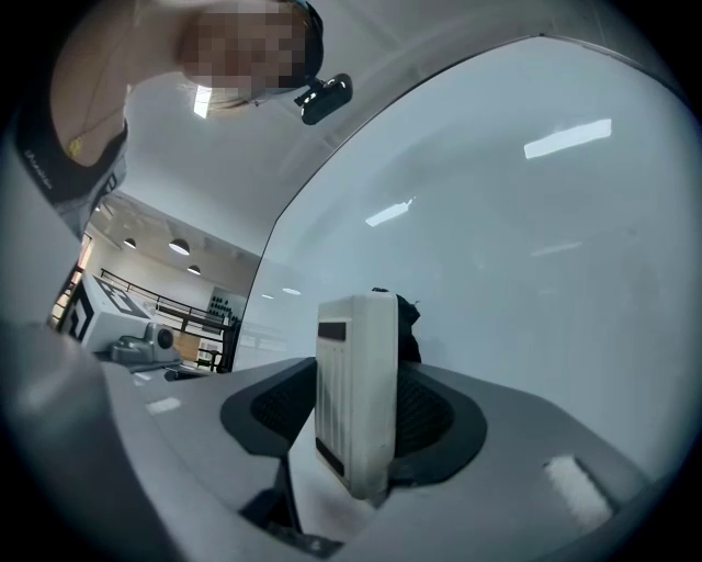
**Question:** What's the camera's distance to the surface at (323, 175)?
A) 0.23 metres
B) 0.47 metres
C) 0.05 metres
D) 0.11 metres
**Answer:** B

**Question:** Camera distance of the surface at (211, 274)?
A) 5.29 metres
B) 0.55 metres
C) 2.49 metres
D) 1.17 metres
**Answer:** A

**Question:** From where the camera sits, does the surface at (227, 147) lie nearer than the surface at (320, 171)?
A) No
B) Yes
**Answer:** A

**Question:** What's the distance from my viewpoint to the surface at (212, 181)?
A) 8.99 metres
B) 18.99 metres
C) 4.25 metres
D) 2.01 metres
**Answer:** D

